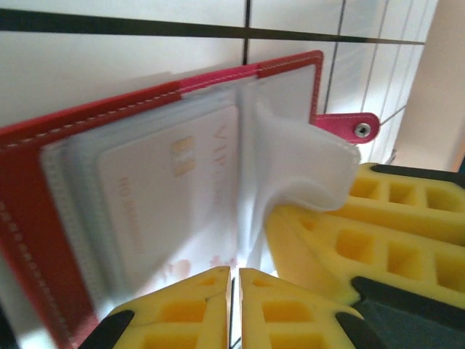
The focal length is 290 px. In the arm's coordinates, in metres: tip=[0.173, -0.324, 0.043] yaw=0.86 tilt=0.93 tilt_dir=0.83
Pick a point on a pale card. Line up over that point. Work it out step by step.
Pale card: at (167, 210)
Spot straight below the gripper: (185, 251)
Offset right in the picture ~ -0.006 m
Offset up in the picture ~ 0.021 m
Picture right, in the arm's axes = (cos(yaw), sin(yaw)) = (cos(0.86), sin(0.86)) = (0.652, 0.758)
Picture up, in the arm's axes = (-sin(yaw), cos(yaw)) = (-0.758, 0.652)
Move = offset right * picture right + offset up * picture up = -0.006 * (0.652, 0.758) + 0.021 * (-0.758, 0.652) = (-0.020, 0.009) m
New position = tip + move = (0.173, -0.324) + (-0.020, 0.009) = (0.153, -0.315) m
Length of the move = sqrt((-0.020)**2 + 0.009**2) = 0.022 m
Lined up before moving (within 0.02 m)? 0.022 >= 0.02, so no
